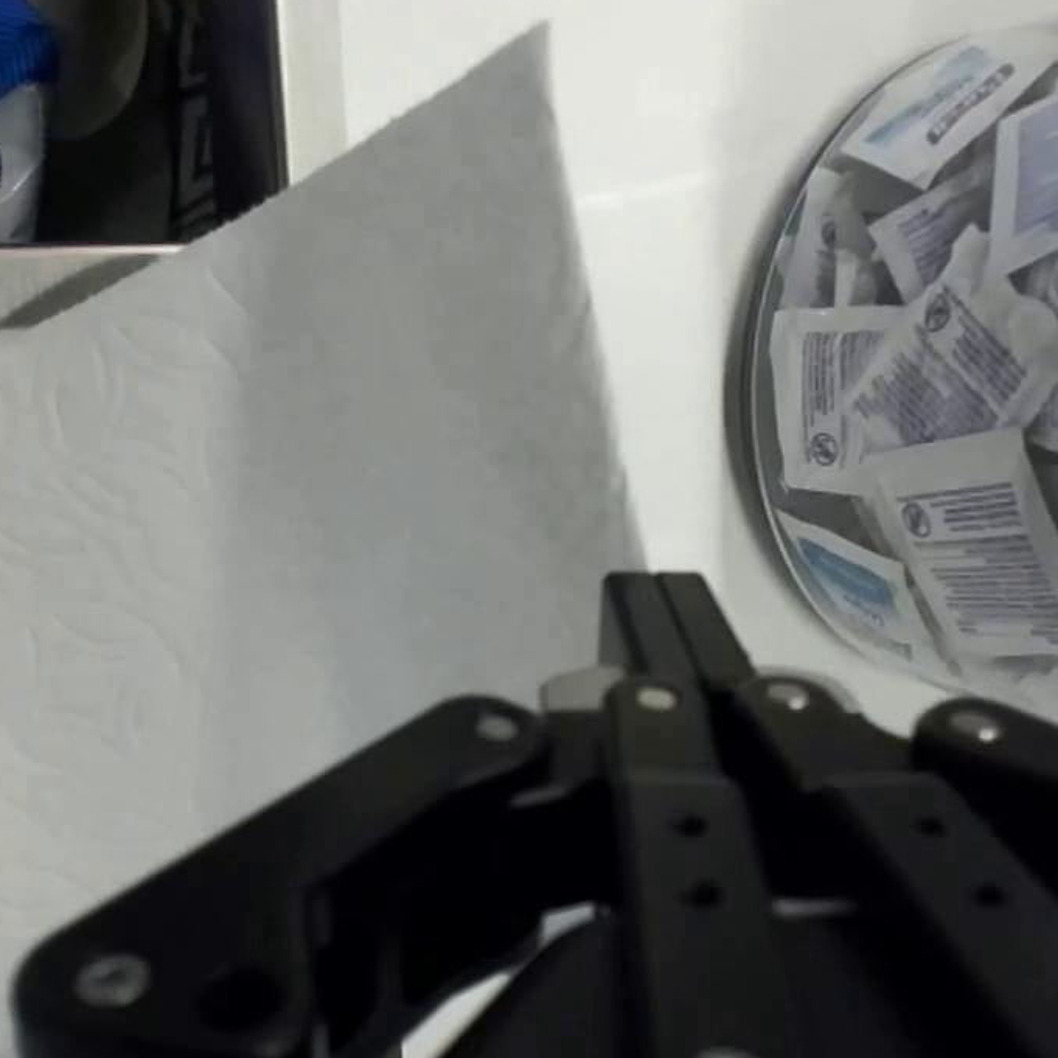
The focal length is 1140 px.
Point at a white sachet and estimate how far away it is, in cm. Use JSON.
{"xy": [957, 501], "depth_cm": 28.9}
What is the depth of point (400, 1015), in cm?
10.9
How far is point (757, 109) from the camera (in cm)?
35.0
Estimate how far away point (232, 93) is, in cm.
31.0
